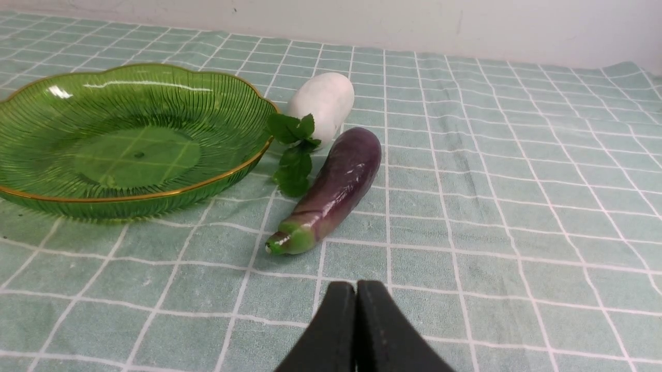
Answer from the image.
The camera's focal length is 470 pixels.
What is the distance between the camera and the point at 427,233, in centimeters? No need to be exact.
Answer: Approximately 37 centimeters
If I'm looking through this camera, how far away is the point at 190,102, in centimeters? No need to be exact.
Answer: Approximately 49 centimeters
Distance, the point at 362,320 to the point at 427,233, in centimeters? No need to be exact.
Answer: Approximately 28 centimeters
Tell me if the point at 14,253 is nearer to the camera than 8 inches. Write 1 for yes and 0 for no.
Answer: 0
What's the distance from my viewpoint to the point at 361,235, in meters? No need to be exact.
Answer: Approximately 0.36 meters
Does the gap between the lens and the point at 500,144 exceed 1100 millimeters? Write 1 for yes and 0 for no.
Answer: 0
